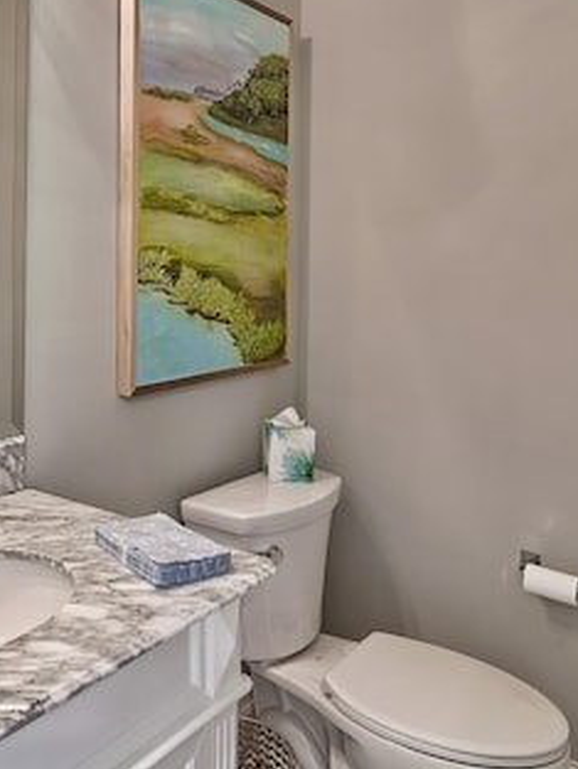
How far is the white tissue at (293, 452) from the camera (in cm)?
174.4
